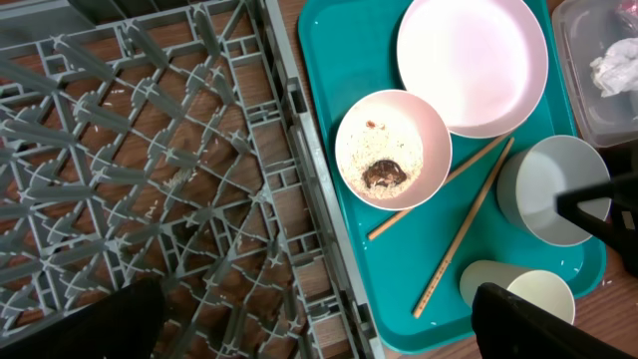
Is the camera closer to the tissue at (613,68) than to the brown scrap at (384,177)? Nope
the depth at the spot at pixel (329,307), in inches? That's 13.8 inches.
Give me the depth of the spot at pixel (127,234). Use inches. Roughly 12.2 inches from the viewpoint.
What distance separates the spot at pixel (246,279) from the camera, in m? 0.336 meters, roughly.
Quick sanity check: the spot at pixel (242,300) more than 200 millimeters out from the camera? Yep
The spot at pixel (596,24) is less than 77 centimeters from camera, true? Yep
